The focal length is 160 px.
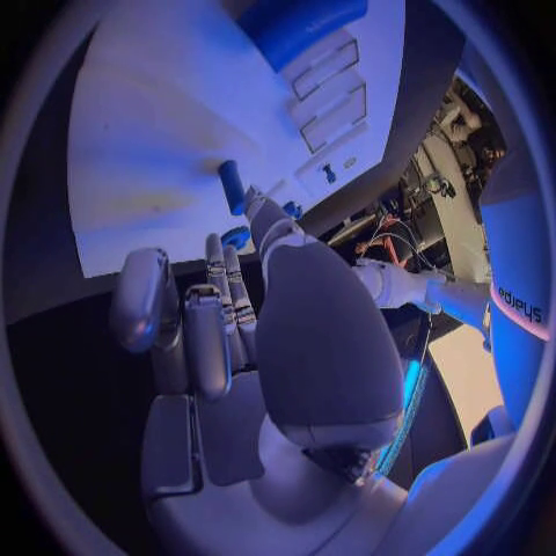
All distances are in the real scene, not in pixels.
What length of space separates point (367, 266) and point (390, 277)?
80mm

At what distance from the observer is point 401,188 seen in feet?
1.53

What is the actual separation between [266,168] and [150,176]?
121 millimetres

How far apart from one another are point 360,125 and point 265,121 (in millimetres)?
128

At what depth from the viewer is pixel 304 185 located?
225 mm

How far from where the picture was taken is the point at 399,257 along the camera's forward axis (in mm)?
1168

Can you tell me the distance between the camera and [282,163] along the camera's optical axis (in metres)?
0.16

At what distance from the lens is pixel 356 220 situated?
1.56 meters

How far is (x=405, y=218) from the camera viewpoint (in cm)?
50.8

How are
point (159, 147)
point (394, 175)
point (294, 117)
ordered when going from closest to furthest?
point (159, 147) < point (294, 117) < point (394, 175)

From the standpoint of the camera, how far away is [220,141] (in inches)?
4.06

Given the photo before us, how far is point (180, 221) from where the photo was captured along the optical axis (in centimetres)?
16.1

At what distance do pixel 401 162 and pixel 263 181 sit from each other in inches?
16.19

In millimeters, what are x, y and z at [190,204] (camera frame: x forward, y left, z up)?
(145, 90, 63)

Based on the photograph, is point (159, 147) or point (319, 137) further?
point (319, 137)

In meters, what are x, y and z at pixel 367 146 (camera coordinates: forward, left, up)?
(0.186, -0.149, 0.166)

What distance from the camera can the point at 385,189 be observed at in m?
0.47

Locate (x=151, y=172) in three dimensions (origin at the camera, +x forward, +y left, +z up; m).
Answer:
(0.086, 0.094, 0.065)

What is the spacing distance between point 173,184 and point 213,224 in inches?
3.90

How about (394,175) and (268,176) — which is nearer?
(268,176)

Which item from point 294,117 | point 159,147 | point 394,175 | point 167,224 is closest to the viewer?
point 159,147

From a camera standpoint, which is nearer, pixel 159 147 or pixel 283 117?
pixel 159 147

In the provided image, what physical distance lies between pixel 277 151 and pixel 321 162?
73 millimetres
